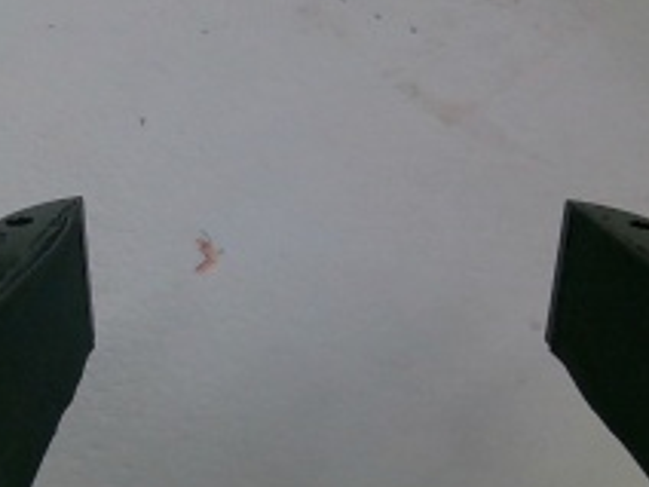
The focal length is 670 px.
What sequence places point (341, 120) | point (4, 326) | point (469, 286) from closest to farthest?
point (4, 326) < point (469, 286) < point (341, 120)

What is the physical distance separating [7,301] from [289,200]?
0.412ft

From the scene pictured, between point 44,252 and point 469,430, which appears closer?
point 44,252

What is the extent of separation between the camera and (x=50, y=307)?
0.085m

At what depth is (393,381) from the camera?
0.540 ft

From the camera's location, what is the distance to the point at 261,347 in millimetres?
165

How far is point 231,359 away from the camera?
0.533 ft

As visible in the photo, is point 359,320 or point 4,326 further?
point 359,320

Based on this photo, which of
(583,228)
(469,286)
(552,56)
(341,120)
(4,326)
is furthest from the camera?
(552,56)

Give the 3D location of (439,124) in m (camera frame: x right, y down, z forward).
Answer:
(0.037, -0.039, 0.220)

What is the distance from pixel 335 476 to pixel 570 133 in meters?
0.139

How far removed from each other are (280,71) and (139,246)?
3.34 inches

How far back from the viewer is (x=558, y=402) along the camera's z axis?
16.7 centimetres

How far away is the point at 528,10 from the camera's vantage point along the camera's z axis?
10.42 inches

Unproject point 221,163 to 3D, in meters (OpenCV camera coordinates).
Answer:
(-0.031, -0.024, 0.199)

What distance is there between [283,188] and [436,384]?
70 millimetres

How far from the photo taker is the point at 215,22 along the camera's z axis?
23.9 centimetres

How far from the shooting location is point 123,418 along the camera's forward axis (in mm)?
150

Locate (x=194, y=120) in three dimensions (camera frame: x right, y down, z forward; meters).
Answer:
(-0.042, -0.039, 0.208)

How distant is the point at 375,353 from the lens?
0.552ft

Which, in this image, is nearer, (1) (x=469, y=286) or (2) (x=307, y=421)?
(2) (x=307, y=421)

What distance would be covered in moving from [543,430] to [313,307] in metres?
0.061

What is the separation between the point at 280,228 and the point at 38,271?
4.32 inches
